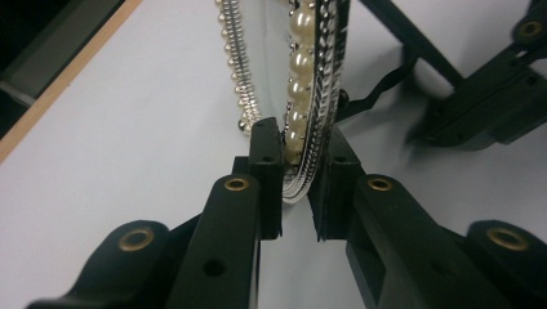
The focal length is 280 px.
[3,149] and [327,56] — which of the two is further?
[3,149]

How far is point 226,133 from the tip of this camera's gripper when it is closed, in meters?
0.097

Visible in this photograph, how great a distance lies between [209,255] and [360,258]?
1.79 inches

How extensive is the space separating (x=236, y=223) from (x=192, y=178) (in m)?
0.133

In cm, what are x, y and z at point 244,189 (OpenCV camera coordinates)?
(-0.8, 0.9, 7.5)

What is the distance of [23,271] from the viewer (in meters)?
0.203

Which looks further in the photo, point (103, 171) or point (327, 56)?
point (103, 171)

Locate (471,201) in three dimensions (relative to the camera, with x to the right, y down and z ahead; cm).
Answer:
(8.8, 2.1, 12.4)

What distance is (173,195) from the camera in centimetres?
18.7

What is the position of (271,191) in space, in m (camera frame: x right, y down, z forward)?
(-0.001, 0.011, 0.086)

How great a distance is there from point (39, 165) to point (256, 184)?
0.933 ft

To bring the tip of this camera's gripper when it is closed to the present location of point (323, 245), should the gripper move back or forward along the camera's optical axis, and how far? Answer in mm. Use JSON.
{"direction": "forward", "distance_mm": 30}

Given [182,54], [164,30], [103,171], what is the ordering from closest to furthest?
[103,171] → [182,54] → [164,30]

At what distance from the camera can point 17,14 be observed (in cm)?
139.4

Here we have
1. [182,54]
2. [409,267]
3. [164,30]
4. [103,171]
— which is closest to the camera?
[409,267]

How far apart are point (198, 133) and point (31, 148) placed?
206 mm

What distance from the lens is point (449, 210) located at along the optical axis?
125 mm

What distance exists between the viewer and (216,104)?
21.4 centimetres

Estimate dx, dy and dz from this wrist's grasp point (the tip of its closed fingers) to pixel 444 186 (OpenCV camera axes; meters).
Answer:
(0.076, 0.019, 0.023)

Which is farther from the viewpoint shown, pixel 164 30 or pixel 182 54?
pixel 164 30

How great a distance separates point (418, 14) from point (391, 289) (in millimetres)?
193

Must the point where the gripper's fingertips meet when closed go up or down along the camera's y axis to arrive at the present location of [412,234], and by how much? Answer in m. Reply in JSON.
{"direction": "down", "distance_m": 0.021}

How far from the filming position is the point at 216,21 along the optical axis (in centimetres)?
27.3

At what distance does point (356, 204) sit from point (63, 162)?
0.897 feet

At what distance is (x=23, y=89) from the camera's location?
4.307 ft

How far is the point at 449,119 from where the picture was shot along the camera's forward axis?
0.121 metres

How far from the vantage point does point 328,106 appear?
2.97 inches
